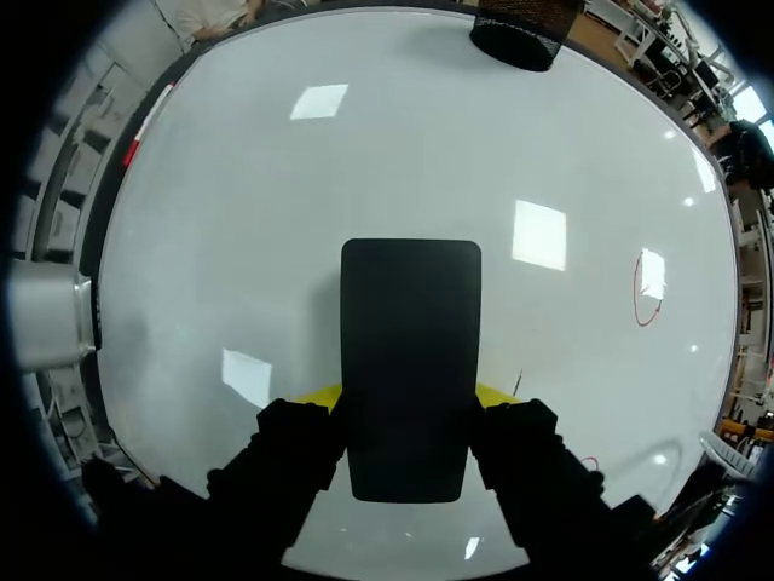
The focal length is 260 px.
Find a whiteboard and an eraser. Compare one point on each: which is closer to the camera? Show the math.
Whiteboard: at (364, 145), depth ≈ 16.2 cm
Eraser: at (410, 364), depth ≈ 9.2 cm
Compare the depths: 9.2 < 16.2
Answer: eraser
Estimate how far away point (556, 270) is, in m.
0.153
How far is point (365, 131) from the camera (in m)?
0.163
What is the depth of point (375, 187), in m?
0.160
